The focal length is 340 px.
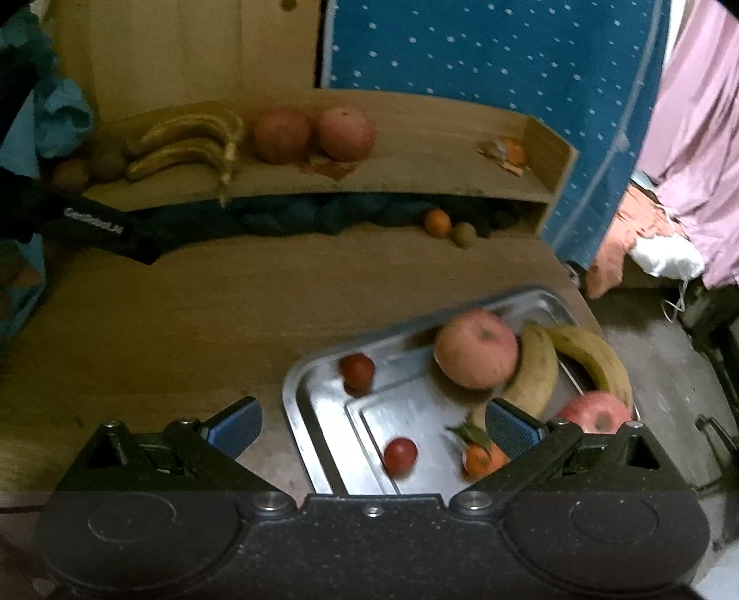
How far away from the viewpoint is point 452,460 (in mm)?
245

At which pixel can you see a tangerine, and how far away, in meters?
(483, 459), 0.224 meters

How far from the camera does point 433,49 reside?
323 mm

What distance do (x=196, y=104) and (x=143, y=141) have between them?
3.08 inches

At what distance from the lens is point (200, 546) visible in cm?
4.0

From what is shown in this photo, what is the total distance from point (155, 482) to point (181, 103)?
45.2 centimetres

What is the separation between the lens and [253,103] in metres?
0.334

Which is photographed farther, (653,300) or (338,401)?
(653,300)

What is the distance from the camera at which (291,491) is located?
0.218 m

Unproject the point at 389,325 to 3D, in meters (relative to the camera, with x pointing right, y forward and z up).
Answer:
(0.015, 0.318, -0.008)

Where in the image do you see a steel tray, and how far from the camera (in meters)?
(324, 416), 0.257 meters

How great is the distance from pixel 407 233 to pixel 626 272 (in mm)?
1330

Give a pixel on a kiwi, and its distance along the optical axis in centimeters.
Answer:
(463, 234), 39.0 centimeters

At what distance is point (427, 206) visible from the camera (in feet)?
1.295

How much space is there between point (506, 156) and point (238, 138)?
34.3 centimetres

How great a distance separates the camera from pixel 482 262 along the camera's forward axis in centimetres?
38.8

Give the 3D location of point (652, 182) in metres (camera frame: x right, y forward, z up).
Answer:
(1.819, 1.565, 0.876)

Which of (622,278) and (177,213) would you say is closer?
(177,213)

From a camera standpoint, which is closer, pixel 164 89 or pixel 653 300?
pixel 164 89

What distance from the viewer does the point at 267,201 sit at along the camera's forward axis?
347 millimetres
